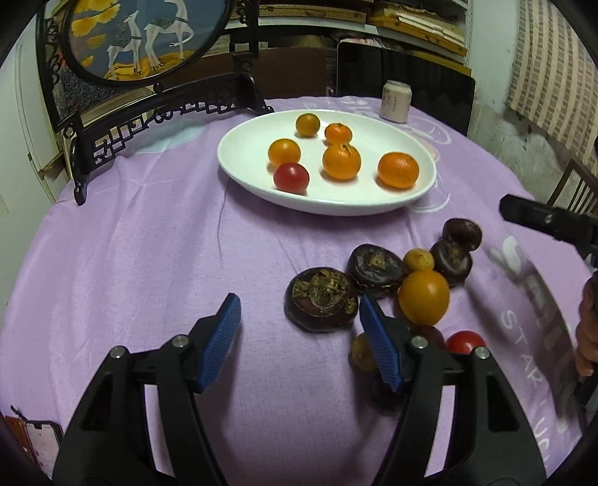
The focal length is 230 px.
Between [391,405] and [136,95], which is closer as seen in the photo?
[391,405]

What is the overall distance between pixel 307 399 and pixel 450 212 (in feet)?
0.77

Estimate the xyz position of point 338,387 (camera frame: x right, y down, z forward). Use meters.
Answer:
(0.023, 0.086, 0.110)

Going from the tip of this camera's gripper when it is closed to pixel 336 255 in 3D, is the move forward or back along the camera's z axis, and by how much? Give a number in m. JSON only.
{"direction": "forward", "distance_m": 0.045}

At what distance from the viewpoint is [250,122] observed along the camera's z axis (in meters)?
0.29

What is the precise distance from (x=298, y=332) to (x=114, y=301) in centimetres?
14.9

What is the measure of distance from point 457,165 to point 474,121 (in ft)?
4.54

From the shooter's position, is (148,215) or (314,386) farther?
(148,215)

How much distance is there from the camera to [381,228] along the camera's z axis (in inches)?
7.74

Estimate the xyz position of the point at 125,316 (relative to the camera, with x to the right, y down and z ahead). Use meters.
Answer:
(-0.131, 0.060, 0.129)

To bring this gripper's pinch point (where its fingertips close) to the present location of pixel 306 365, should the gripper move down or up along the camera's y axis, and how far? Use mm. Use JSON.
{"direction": "down", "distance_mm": 40}

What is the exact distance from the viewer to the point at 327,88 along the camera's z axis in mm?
967

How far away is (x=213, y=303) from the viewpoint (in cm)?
14.4

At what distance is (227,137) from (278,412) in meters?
0.28

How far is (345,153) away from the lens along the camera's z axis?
21.3 cm

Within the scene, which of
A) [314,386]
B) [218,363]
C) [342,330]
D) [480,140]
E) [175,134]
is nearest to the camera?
[218,363]

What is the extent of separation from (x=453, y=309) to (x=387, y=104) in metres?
0.43

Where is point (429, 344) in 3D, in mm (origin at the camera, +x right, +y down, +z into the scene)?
(49, 40, 69)

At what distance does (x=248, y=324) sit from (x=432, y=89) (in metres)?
1.41

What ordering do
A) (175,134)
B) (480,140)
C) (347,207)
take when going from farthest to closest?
(480,140) > (175,134) > (347,207)

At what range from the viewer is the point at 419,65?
82.1 centimetres

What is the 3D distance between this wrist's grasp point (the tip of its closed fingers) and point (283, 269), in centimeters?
3.9

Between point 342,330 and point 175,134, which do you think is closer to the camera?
point 342,330

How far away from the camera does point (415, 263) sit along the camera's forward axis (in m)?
0.15

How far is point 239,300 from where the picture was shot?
119mm

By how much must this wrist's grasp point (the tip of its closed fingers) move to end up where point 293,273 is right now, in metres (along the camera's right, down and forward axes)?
(-0.004, -0.009, 0.033)

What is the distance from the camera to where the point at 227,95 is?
377 mm
